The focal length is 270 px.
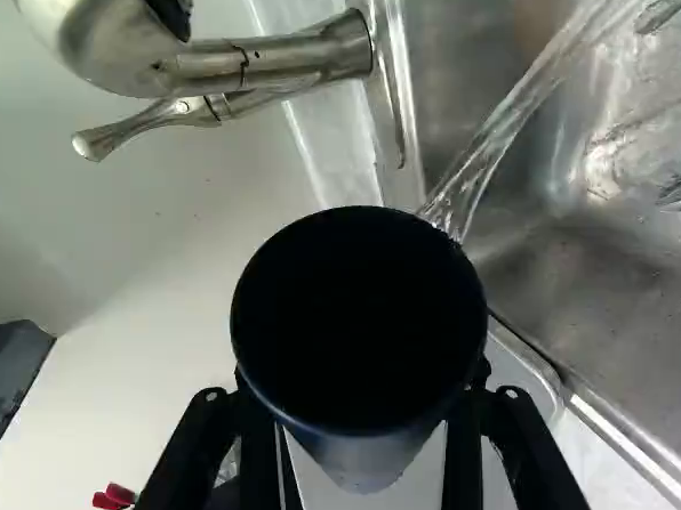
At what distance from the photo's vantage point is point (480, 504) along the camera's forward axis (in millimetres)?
75

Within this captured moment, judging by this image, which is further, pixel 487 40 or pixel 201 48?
pixel 487 40

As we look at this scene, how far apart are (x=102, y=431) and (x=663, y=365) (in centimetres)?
80.7

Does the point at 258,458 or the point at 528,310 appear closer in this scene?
the point at 258,458

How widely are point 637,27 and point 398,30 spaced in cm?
22.3

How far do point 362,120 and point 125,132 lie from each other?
10.52 inches

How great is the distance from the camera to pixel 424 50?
0.254 meters

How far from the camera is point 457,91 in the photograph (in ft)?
0.918

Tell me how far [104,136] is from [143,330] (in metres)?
0.334

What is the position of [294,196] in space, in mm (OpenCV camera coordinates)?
(-71, -89, 440)

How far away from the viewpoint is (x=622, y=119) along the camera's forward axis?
27.0 cm

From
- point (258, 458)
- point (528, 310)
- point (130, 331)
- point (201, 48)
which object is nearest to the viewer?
point (258, 458)

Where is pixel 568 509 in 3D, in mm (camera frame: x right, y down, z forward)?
(68, 76, 70)

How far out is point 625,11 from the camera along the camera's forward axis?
0.232m

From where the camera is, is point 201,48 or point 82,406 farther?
point 82,406

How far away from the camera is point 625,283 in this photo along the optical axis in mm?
261

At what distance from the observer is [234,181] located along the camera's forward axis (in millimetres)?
400

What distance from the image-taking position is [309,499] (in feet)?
1.251

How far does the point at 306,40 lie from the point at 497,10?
181mm

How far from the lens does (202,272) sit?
0.441 m

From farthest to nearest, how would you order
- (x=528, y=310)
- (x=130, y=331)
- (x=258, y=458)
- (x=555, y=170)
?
(x=130, y=331) > (x=555, y=170) > (x=528, y=310) > (x=258, y=458)

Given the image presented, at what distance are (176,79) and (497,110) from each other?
0.305 metres

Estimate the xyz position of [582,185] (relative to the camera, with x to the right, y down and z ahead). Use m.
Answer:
(0.304, -0.088, 0.325)
